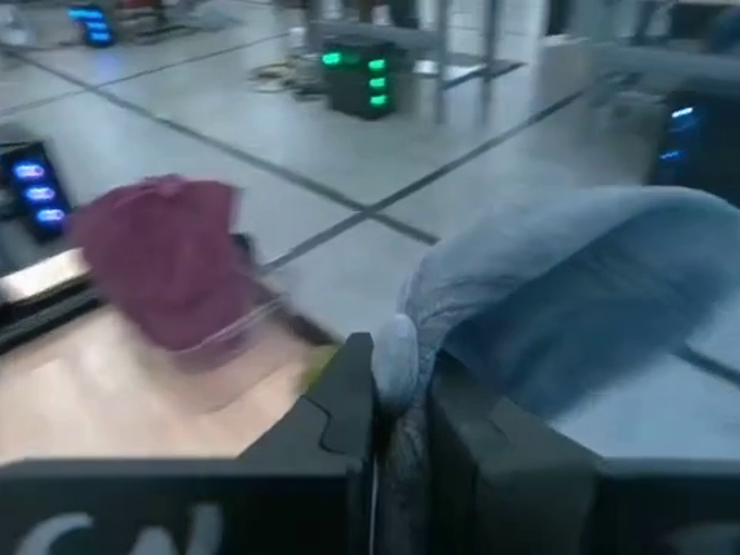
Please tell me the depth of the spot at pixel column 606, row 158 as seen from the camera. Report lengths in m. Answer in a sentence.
Relative to the camera, the spot at pixel column 606, row 158 sits at a depth of 2.83 metres.

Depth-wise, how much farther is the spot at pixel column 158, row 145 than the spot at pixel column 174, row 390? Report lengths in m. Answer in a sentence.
Along the optical axis, the spot at pixel column 158, row 145 is offset behind the spot at pixel column 174, row 390 by 2.63 metres.

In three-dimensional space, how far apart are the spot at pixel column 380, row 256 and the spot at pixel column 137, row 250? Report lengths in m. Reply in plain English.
Straight-line distance, the spot at pixel column 380, row 256 to the spot at pixel column 137, row 250: 1.63 metres.

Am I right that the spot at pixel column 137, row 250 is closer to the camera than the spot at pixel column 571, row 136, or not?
Yes.

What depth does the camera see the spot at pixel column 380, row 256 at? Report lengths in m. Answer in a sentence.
The z-distance from the camera to the spot at pixel column 380, row 256 is 2.17 metres.

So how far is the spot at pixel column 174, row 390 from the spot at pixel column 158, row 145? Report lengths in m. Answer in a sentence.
From the spot at pixel column 174, row 390 to the spot at pixel column 158, row 145 it is 3.04 metres.

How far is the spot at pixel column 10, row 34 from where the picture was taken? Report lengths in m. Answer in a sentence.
In camera coordinates, the spot at pixel column 10, row 34 has a depth of 4.64 metres.

